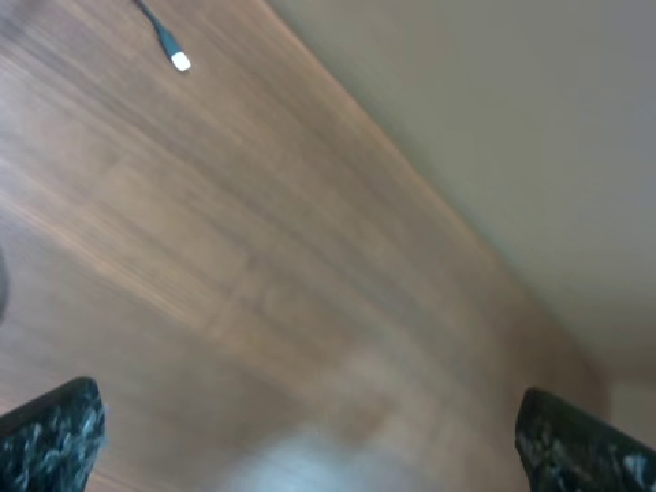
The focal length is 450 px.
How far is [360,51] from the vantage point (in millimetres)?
570

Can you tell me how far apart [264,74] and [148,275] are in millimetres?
278

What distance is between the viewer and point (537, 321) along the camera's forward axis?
2.790 ft

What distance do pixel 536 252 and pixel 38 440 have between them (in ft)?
2.644

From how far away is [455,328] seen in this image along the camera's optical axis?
0.688 m

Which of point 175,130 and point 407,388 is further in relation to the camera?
point 407,388

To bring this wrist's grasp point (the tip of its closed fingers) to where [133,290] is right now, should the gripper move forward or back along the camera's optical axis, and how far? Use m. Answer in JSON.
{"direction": "forward", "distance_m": 0.300}

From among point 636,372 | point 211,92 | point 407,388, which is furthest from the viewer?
point 636,372

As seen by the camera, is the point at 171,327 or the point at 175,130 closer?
the point at 171,327

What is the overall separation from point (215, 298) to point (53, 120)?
215 mm

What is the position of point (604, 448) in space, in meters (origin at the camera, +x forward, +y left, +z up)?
(0.070, -0.043, -0.032)

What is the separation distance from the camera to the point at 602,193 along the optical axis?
24.03 inches

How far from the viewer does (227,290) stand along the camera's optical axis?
0.454 meters

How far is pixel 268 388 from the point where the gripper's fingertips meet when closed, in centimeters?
39.4

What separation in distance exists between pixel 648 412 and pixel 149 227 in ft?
3.659

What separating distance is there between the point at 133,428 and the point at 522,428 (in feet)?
1.222

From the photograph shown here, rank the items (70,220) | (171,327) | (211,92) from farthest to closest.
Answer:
1. (211,92)
2. (171,327)
3. (70,220)

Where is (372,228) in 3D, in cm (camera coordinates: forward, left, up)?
(60.4, -6.0, 2.3)

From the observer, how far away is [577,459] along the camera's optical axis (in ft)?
0.250

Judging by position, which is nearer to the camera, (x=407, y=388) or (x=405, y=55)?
(x=405, y=55)

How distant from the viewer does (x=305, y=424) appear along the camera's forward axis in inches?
19.24

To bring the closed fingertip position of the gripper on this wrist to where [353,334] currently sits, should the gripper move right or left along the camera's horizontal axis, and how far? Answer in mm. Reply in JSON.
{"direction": "right", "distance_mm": 35}

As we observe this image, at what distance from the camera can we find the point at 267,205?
0.501 metres

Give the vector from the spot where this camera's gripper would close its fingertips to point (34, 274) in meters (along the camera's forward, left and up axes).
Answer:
(0.254, 0.233, 0.011)

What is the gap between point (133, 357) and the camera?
1.269ft

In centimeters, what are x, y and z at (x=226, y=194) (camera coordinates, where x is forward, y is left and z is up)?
(47.0, 10.9, 5.5)

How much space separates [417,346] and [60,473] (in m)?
0.580
